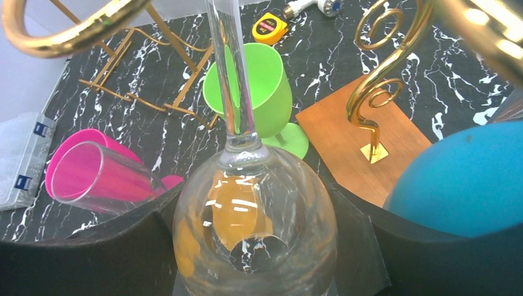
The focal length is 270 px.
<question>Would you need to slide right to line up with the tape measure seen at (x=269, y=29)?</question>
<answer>Yes</answer>
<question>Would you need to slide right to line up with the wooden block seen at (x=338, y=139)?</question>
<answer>Yes</answer>
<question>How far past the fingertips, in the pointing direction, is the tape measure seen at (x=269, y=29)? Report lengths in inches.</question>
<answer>Measured along the approach axis, the fingertips are short of the tape measure seen at (x=269, y=29) by 15.5 in.</answer>
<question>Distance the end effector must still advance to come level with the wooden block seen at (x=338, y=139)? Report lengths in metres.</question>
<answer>Depth-wise, along the approach, the wooden block seen at (x=338, y=139) lies in front of the fingers by 0.159 m.</answer>
